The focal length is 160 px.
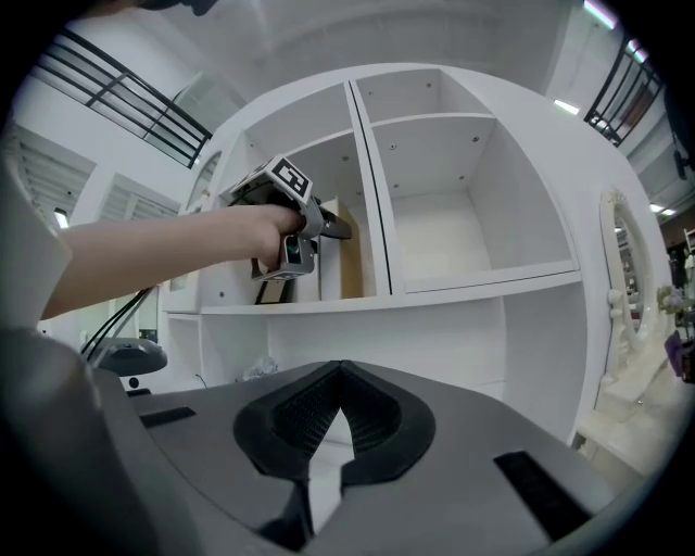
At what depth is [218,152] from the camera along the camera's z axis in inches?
16.27

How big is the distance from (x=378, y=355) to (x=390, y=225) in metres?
0.32

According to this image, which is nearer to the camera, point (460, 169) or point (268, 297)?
point (460, 169)

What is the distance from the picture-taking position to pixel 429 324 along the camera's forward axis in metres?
0.37

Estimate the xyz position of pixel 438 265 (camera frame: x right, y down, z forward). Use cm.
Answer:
(23.3, -3.1, 38.8)

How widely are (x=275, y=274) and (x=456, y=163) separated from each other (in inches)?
18.12

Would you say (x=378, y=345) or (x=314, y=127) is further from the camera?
(x=314, y=127)

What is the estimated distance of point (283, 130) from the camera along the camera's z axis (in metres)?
0.44

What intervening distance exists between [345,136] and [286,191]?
192 mm

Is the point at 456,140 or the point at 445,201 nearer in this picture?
the point at 456,140

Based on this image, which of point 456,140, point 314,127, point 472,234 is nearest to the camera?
point 456,140

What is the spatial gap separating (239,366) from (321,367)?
16.50 inches

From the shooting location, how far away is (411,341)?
37.1 cm

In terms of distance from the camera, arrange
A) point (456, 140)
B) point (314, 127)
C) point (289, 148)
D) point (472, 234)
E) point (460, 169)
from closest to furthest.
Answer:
point (456, 140) → point (460, 169) → point (472, 234) → point (314, 127) → point (289, 148)

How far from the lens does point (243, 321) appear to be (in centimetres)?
40.6

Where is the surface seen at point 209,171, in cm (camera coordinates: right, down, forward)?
(-49.2, -38.0, 41.9)

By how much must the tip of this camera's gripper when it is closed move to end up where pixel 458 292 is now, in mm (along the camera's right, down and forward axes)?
(129, -37, 52)

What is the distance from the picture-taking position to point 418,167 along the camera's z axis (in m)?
0.33

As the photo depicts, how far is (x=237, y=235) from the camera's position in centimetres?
16.2

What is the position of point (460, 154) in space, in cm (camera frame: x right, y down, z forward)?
(25.9, -28.0, 27.6)

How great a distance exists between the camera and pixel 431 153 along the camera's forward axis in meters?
0.29

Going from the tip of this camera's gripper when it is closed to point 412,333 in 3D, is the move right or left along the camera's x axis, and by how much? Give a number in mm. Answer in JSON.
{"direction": "right", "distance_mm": 166}

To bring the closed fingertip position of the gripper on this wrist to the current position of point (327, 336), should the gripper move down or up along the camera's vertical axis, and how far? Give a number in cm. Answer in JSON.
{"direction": "down", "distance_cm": 10.8}

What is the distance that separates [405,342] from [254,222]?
0.39 m

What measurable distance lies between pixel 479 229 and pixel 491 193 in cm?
11.1

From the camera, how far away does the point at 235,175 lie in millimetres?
402

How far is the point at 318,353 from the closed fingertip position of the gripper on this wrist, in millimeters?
370
